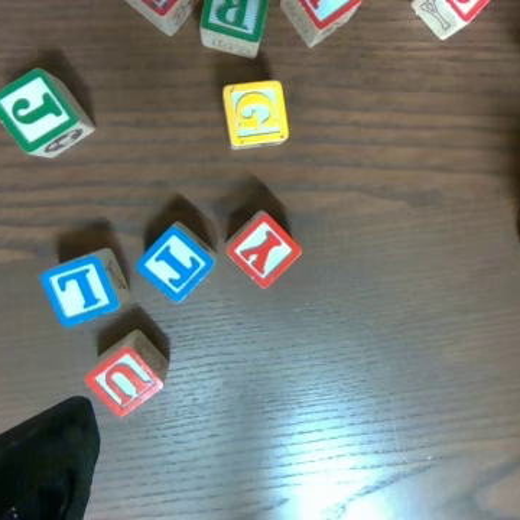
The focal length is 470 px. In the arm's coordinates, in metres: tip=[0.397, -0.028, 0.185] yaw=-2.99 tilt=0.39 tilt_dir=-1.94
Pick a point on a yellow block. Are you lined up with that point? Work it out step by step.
Yellow block: at (254, 106)
Spot straight below the gripper: (255, 287)
Error right in the picture ≈ 0.000 m
Error up in the picture ≈ 0.094 m
Picture right, in the arm's axes = (cos(yaw), sin(yaw)) = (cos(-2.99), sin(-2.99)) = (-0.989, -0.151)
Picture up, in the arm's axes = (-sin(yaw), cos(yaw)) = (0.151, -0.989)
Move = error right * picture right + error up * picture up = 0.000 * (-0.989, -0.151) + 0.094 * (0.151, -0.989) = (0.014, -0.093) m
New position = tip + move = (0.397, -0.028) + (0.014, -0.093) = (0.411, -0.121) m
Distance to move = sqrt(0.014^2 + (-0.093)^2) = 0.094 m
Lined up (within 0.02 m)? 0.094 >= 0.02, so no
